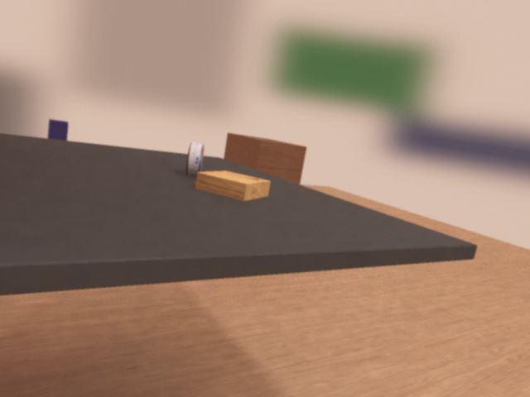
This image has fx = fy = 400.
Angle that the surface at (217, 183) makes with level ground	90 deg
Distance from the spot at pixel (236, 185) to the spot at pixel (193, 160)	21.6 cm
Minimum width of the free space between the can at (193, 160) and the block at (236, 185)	7.5 cm
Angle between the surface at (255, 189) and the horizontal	90 deg
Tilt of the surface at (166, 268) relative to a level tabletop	90 deg
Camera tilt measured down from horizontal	10 deg
